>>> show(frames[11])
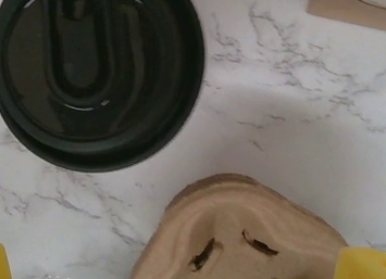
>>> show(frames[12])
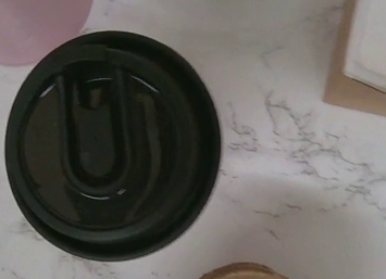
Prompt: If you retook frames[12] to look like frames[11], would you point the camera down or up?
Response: down

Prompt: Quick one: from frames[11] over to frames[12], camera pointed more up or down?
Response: up

